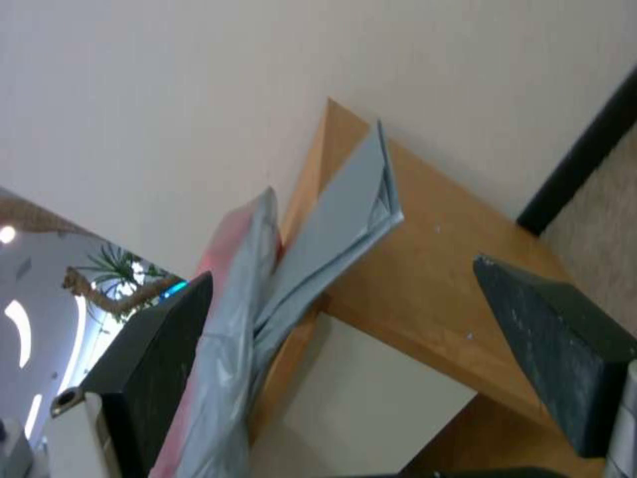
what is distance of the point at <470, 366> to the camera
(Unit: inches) I'd say 10.5 inches.
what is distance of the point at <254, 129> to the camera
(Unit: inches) I'd say 22.1 inches.
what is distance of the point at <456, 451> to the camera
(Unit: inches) I'd say 21.0 inches.
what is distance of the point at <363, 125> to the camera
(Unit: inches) I'd say 19.6 inches.
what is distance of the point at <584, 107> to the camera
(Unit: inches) I'd say 20.6 inches.
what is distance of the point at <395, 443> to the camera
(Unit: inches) I'd say 13.5 inches.
